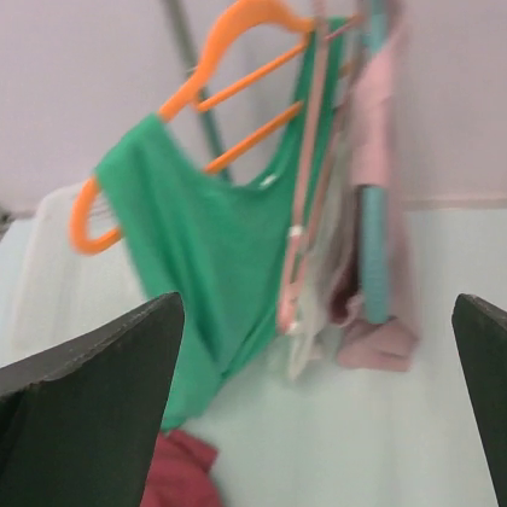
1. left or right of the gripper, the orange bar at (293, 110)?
It's left for the orange bar at (293, 110).
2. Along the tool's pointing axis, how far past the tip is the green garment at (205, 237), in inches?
7.7 in or so.
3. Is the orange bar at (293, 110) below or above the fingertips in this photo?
In the photo, the orange bar at (293, 110) is above the fingertips.
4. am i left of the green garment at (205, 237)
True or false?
false
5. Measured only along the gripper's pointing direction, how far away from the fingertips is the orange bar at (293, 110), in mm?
Still 329 mm.
